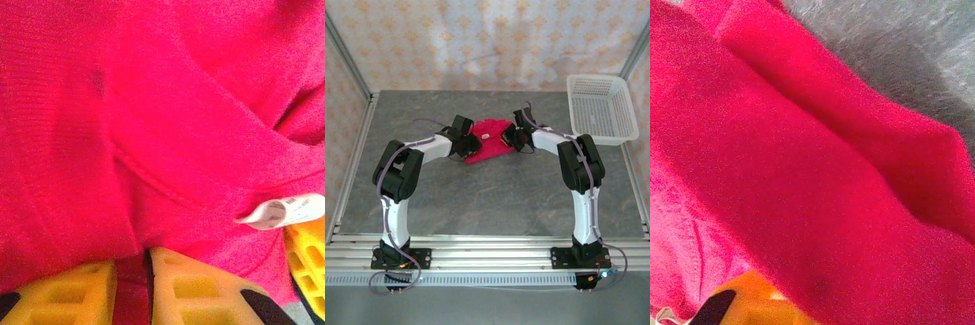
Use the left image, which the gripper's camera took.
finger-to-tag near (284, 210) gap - 7.0 cm
